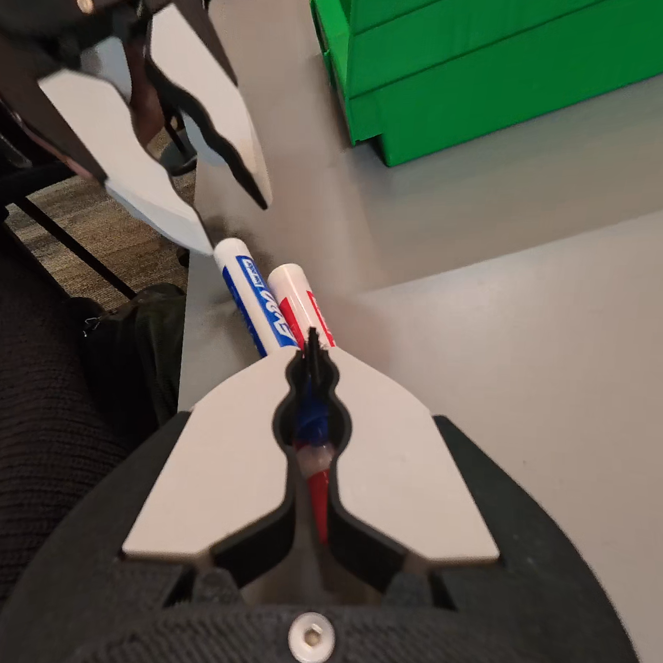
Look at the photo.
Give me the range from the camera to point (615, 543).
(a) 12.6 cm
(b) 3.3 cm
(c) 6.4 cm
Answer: (a) 12.6 cm
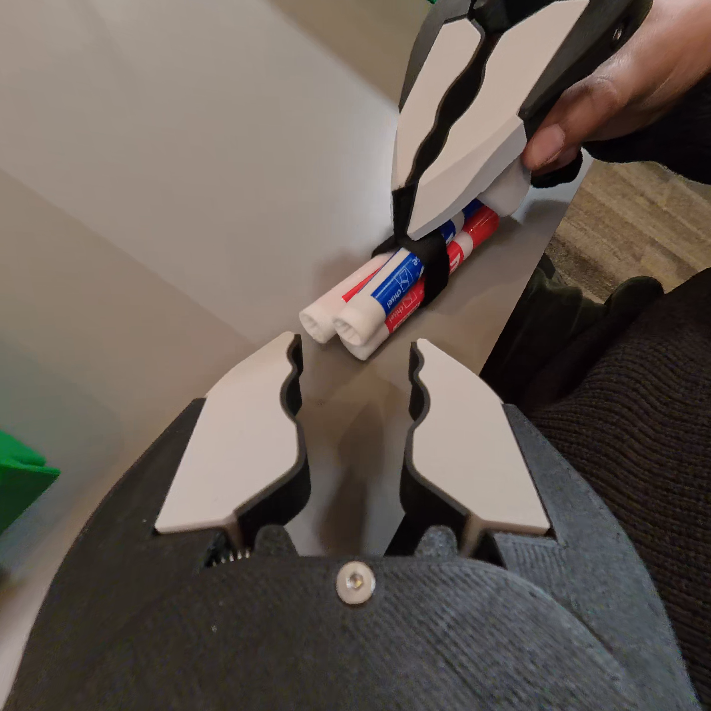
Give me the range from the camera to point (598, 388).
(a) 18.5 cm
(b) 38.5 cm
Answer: (a) 18.5 cm
